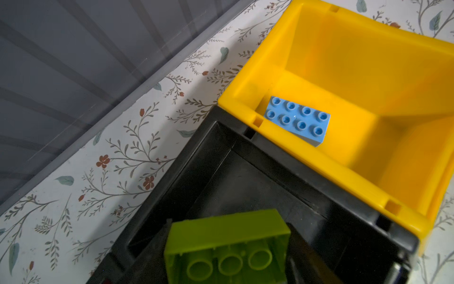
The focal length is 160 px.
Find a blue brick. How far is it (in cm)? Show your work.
Position in the image: (303, 120)
Edges: (266, 110), (325, 131)
Size in pixels = √((325 − 266)² + (131 − 110)²) = 63 px
Physical size ≈ 6.1 cm
Distance from the camera = focal length × physical size / size in pixels = 160 × 6.1 / 63 = 15.5 cm
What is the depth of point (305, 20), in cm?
14.5
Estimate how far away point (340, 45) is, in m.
0.143
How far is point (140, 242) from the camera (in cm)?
11.4
